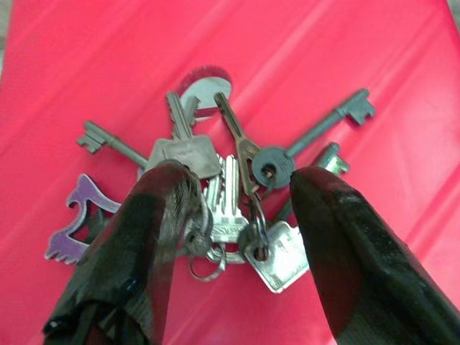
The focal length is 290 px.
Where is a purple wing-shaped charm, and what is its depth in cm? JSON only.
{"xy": [67, 249], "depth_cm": 12.0}
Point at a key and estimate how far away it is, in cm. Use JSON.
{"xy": [274, 161], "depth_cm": 12.3}
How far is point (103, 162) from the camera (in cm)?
13.7
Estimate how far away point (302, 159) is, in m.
0.13
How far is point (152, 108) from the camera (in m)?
0.14
